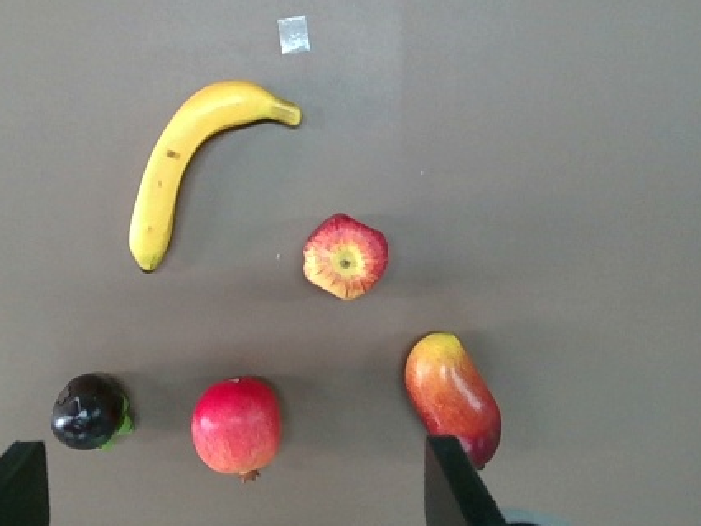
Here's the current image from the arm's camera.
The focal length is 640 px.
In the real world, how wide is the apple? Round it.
Close to 6 centimeters.

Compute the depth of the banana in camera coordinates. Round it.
53 centimeters or so.

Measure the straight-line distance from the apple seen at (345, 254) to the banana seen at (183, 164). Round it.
Roughly 15 centimeters in a straight line.

